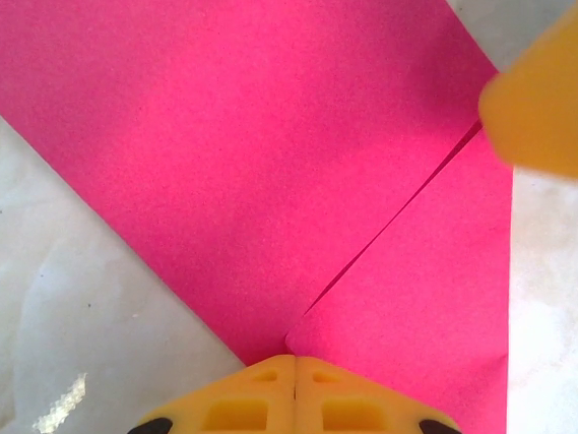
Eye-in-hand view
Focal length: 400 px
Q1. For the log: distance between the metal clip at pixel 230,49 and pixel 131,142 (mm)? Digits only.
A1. Not in frame.

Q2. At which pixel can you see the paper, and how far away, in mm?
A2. 279,136, 93mm

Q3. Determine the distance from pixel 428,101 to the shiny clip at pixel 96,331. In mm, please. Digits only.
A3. Not found.

